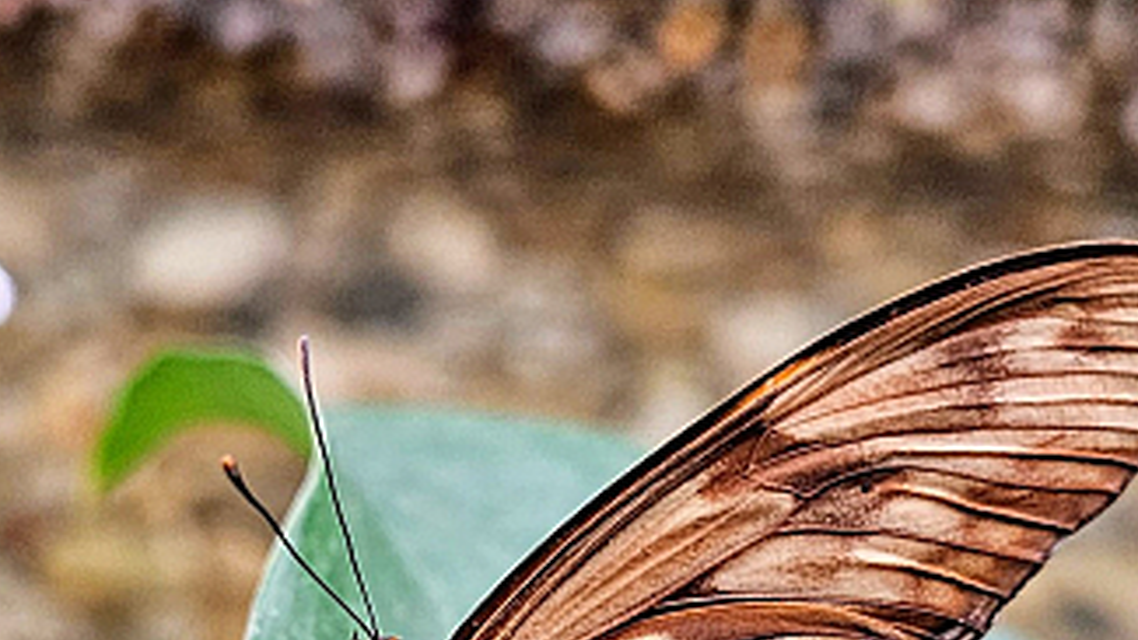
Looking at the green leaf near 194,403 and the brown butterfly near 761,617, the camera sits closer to the brown butterfly.
